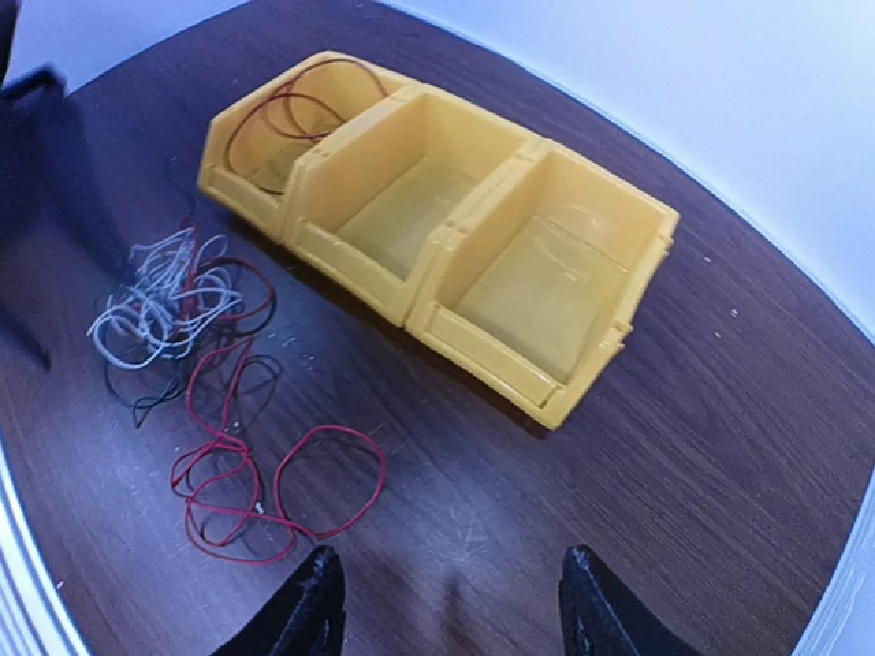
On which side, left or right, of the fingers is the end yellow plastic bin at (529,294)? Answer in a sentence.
For alignment with the end yellow plastic bin at (529,294), the direction of travel is right.
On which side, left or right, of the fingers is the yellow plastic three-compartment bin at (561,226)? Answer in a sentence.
For alignment with the yellow plastic three-compartment bin at (561,226), the direction of travel is right.
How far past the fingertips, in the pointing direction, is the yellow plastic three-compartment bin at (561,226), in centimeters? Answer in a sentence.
Along the tool axis, the yellow plastic three-compartment bin at (561,226) sits beyond the tool tip by 32.1 centimeters.
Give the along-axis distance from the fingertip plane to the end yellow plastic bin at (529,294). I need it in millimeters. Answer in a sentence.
Looking down the gripper's axis, the fingertips are behind the end yellow plastic bin at (529,294) by 273 millimeters.
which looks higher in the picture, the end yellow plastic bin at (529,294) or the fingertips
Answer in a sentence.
In the picture, the end yellow plastic bin at (529,294) appears higher than the fingertips.
